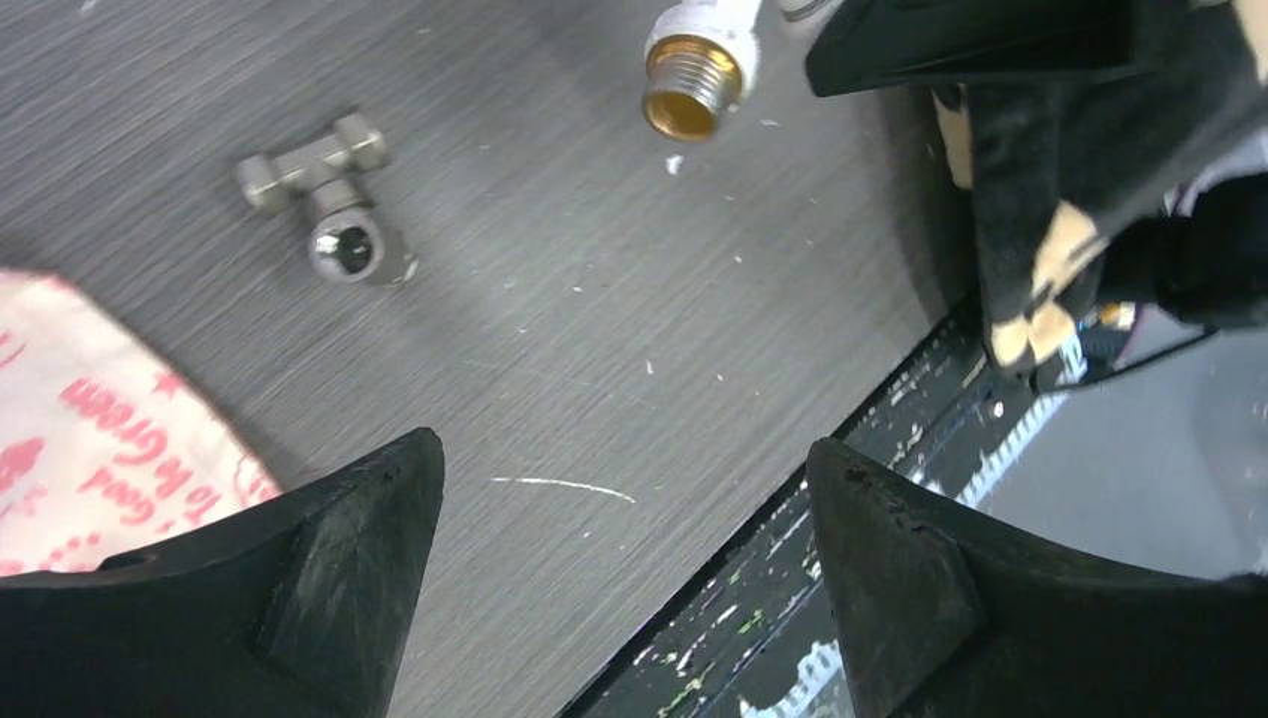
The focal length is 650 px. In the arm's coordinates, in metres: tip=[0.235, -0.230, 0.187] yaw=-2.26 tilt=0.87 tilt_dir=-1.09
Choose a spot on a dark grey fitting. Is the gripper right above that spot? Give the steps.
Dark grey fitting: pixel (358, 250)
Spot straight below the gripper: (477, 370)
Gap right in the image ≈ -0.052 m
Gap up in the image ≈ 0.052 m
Image right, in the arm's axes = (cos(yaw), sin(yaw)) = (cos(-2.26), sin(-2.26)) = (-0.636, -0.772)
Image up, in the arm's axes = (-sin(yaw), cos(yaw)) = (0.772, -0.636)
Move = gap right * image right + gap up * image up = -0.052 * (-0.636, -0.772) + 0.052 * (0.772, -0.636) = (0.073, 0.007) m
Target = tip + move = (0.235, -0.230) + (0.073, 0.007) = (0.308, -0.223) m
Distance to move = sqrt(0.073^2 + 0.007^2) = 0.073 m
Lined up (within 0.02 m)? 0.073 >= 0.02, so no
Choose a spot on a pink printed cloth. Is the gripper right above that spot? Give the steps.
Pink printed cloth: pixel (129, 467)
Spot straight below the gripper: (477, 370)
Gap right in the image ≈ -0.136 m
Gap up in the image ≈ -0.030 m
Image right, in the arm's axes = (cos(yaw), sin(yaw)) = (cos(-2.26), sin(-2.26)) = (-0.636, -0.772)
Image up, in the arm's axes = (-sin(yaw), cos(yaw)) = (0.772, -0.636)
Move = gap right * image right + gap up * image up = -0.136 * (-0.636, -0.772) + (-0.030) * (0.772, -0.636) = (0.063, 0.124) m
Target = tip + move = (0.235, -0.230) + (0.063, 0.124) = (0.298, -0.106) m
Distance to move = sqrt(0.063^2 + 0.124^2) = 0.139 m
Lined up (within 0.02 m)? 0.139 >= 0.02, so no
